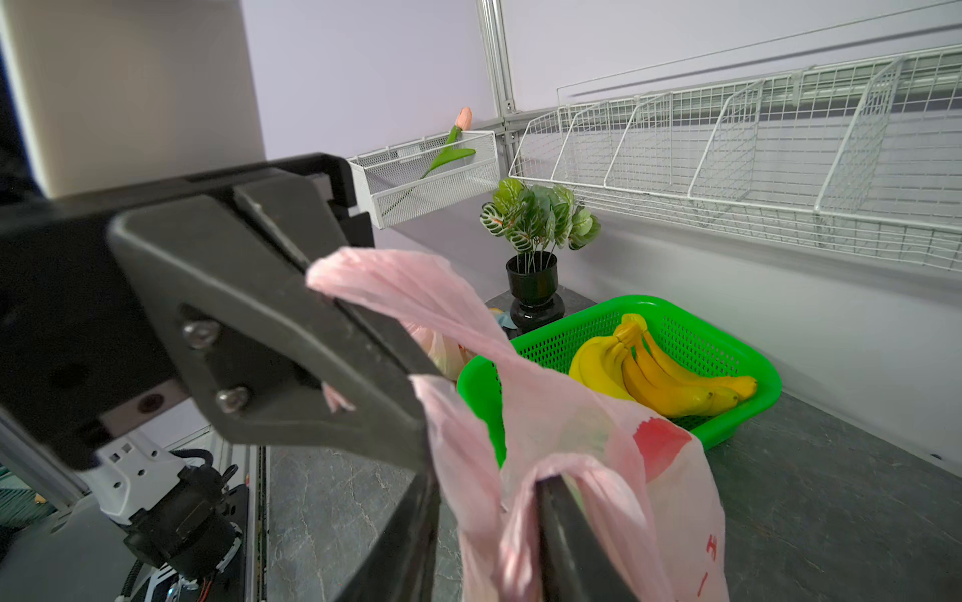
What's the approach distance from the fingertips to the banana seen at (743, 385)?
Approximately 23.9 cm.
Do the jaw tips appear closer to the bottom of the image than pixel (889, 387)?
Yes.
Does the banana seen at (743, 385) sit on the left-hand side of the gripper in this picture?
No.
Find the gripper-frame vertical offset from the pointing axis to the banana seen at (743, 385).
Down 17.2 cm.
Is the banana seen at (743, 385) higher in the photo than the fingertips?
Yes.
